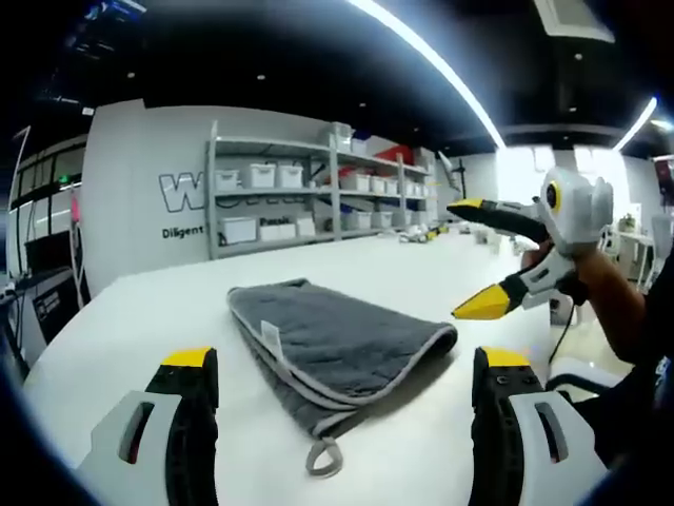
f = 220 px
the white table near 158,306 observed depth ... 37 centimetres
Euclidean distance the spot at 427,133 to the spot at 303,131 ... 276 centimetres
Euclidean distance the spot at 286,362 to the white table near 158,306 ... 41 centimetres
